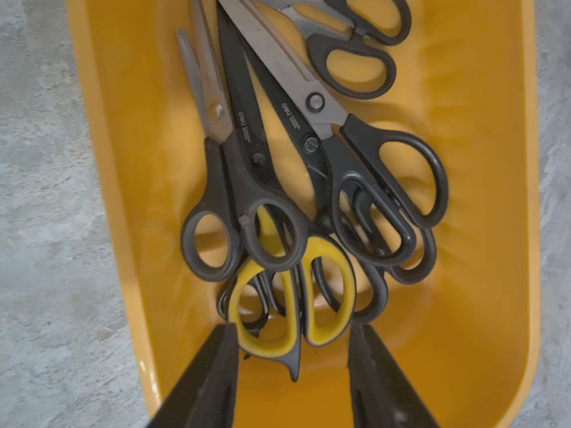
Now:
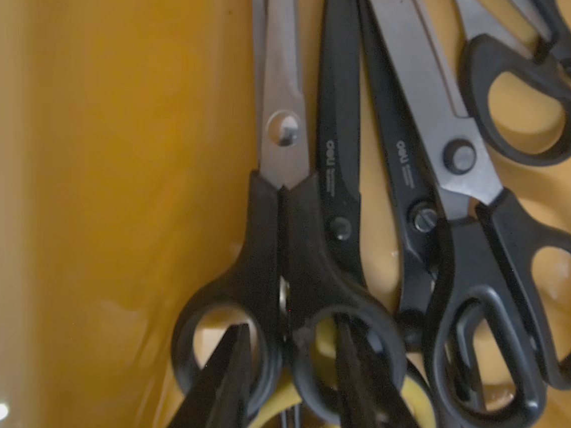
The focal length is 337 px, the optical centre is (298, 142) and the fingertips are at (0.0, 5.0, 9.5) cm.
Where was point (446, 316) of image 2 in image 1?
[333, 197]
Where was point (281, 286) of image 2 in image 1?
[229, 195]
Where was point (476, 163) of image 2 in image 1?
[325, 103]
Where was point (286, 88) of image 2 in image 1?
[214, 89]
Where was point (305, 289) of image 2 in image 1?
[241, 194]
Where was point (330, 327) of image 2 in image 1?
[267, 218]
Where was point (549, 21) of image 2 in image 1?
[348, 16]
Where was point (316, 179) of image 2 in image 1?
[236, 133]
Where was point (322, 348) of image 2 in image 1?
[265, 231]
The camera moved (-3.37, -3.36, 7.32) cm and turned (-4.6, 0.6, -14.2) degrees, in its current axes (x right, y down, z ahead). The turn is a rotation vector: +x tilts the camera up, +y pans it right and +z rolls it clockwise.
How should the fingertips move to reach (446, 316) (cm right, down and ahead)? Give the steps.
Match in image 1: (333, 197)
Lens distortion: small
Corrected for the turn = (333, 197) rotated by (4.6, -0.6, 14.2) degrees = (318, 176)
Shift in y = 176 − 316 = -140 px
Pixels from centre = 176 − 142 = 34 px
Depth = (focal length × move down − pixels from centre × move ahead) / shift = (337 × (-3.36) − 34 × 7.32) / (-140) = (-1132.32 − 248.88) / (-140) = -1381.2 / (-140) = 9.9 cm
Right of the camera ≈ 4.3 cm
Down from the camera ≈ 4.8 cm
From the fingertips = (right, down, depth) − fingertips = (4.3, 4.8, 9.9) − (0.0, 5.0, 9.5) = (4.3, -0.2, 0.4) cm
If I closed now, would that point be between the fingertips? maybe
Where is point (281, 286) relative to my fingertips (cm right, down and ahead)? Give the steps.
Match in image 1: (229, 195)
Lens distortion: small
Corrected for the turn = (229, 195) rotated by (4.6, -0.6, 14.2) degrees = (218, 149)
Shift in y = 149 − 286 = -137 px
Pixels from centre = 149 − 142 = 7 px
Depth = (focal length × move down − pixels from centre × move ahead) / shift = (337 × (-3.36) − 7 × 7.32) / (-137) = (-1132.32 − 51.24) / (-137) = -1183.56 / (-137) = 8.6 cm
Right of the camera ≈ -0.4 cm
Down from the camera ≈ 3.4 cm
From the fingertips = (right, down, depth) − fingertips = (-0.4, 3.4, 8.6) − (0.0, 5.0, 9.5) = (-0.4, -1.6, -0.9) cm
If I closed now, would that point be between the fingertips? no
